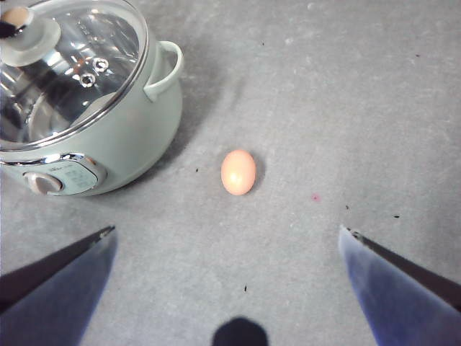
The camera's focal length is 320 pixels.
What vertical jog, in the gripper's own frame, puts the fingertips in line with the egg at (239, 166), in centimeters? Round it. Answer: down: 6
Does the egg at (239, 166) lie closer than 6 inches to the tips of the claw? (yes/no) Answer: No
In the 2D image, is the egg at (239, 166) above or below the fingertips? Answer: Above
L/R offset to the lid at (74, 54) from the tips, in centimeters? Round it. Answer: left: 22
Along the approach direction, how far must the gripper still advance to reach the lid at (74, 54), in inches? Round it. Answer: 14
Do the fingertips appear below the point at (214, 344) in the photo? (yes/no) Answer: No
